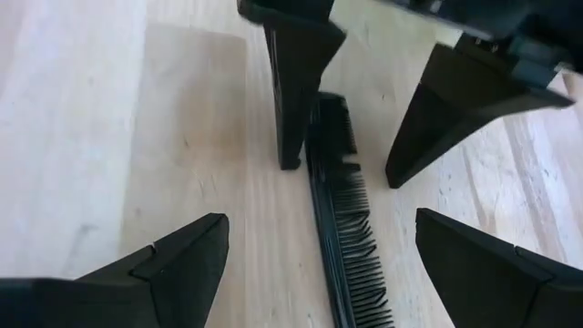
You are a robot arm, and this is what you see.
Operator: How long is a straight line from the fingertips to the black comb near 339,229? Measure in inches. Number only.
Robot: 1.6
